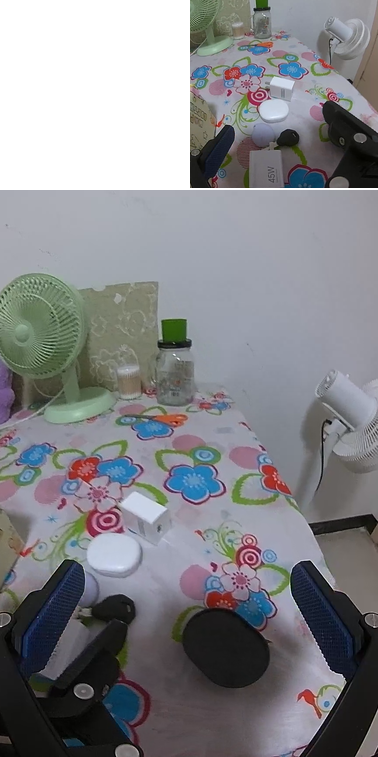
Input: How far is the black key fob at pixel (289, 137) from me, looking through this camera (m)? Leave out the unit.
Output: 0.199
Input: How far is the white floor fan at pixel (349, 37) from me, looking through this camera (m)? Leave out the unit.
Output: 0.606
Input: How far is the lilac ball at pixel (262, 134) from me, looking through this camera (m)? Leave out the unit.
Output: 0.197
Input: How far is the white cube charger at pixel (282, 88) from me, looking through this camera (m)? Leave out the unit.
Output: 0.242
Input: How far is the green fan at pixel (195, 6) from me, looking through this camera (m)? Leave out the unit.
Output: 0.246
Input: How far is the white oval case at pixel (274, 111) from me, looking through this camera (m)? Leave out the unit.
Output: 0.223
